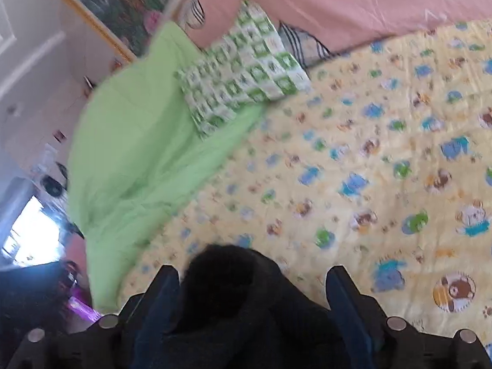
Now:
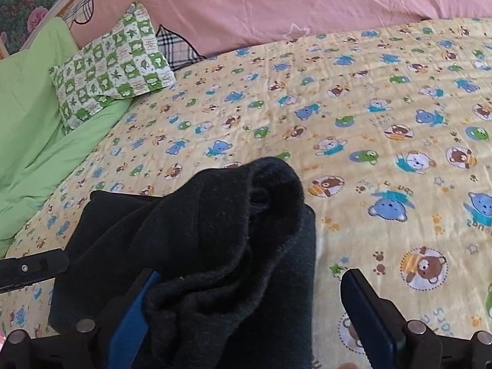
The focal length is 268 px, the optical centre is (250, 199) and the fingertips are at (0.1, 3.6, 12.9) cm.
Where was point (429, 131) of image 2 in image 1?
out of view
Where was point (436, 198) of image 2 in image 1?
out of view
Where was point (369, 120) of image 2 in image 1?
out of view
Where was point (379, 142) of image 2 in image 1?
out of view
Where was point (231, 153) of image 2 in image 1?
[367, 196]
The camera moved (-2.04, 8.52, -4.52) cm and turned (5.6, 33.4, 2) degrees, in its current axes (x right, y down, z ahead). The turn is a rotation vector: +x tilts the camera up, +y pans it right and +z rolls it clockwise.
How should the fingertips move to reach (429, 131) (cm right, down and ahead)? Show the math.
In image 1: out of view, so can't triangulate
Estimated depth ~ 22.2 cm
Right of the camera ~ 18.2 cm
Down from the camera ~ -7.0 cm
From the fingertips = (right, down, depth) - fingertips = (18.2, -7.0, 22.2) - (0.1, 3.6, 12.9) = (18.1, -10.6, 9.3) cm
Would the fingertips close on that exact spot? no
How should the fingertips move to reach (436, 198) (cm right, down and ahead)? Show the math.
In image 1: out of view, so can't triangulate
Estimated depth ~ 16.8 cm
Right of the camera ~ 14.1 cm
Down from the camera ~ -0.1 cm
From the fingertips = (right, down, depth) - fingertips = (14.1, -0.1, 16.8) - (0.1, 3.6, 12.9) = (14.0, -3.7, 3.9) cm
Would the fingertips close on that exact spot? no
